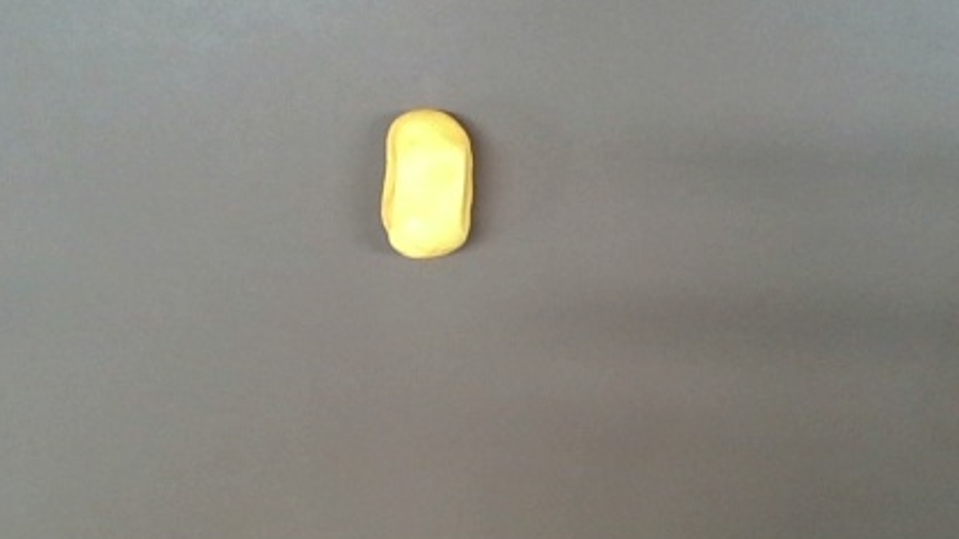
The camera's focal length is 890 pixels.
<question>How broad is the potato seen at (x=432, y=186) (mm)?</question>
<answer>57</answer>
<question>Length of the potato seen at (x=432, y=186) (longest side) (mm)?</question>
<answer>93</answer>
